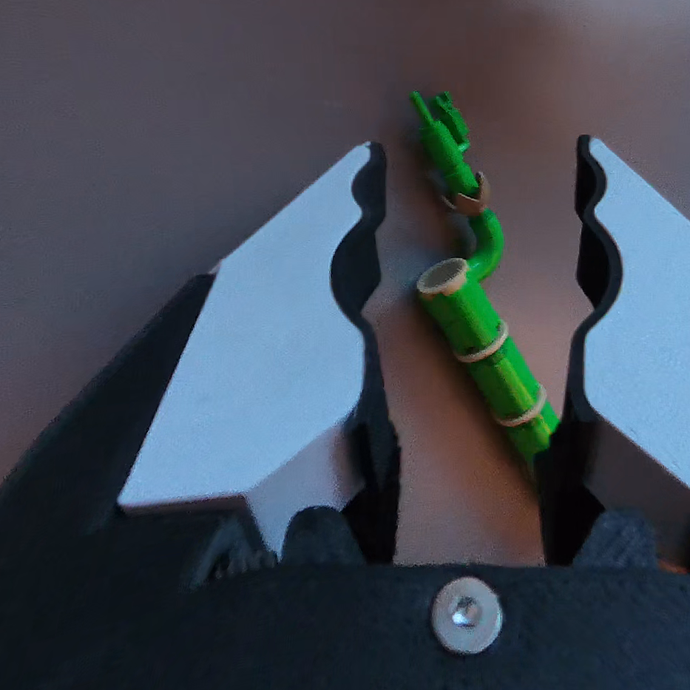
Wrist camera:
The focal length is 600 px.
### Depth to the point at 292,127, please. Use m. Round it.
approx. 0.15 m

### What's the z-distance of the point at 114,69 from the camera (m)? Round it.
approx. 0.14 m

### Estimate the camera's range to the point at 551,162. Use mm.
approx. 182 mm

